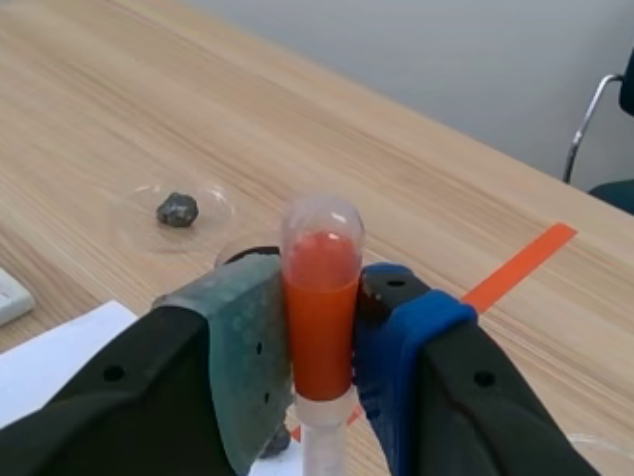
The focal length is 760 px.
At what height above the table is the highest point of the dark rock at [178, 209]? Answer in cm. 1.7 cm
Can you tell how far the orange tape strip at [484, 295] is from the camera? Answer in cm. 54.8 cm
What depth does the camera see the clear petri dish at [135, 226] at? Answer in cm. 56.3 cm
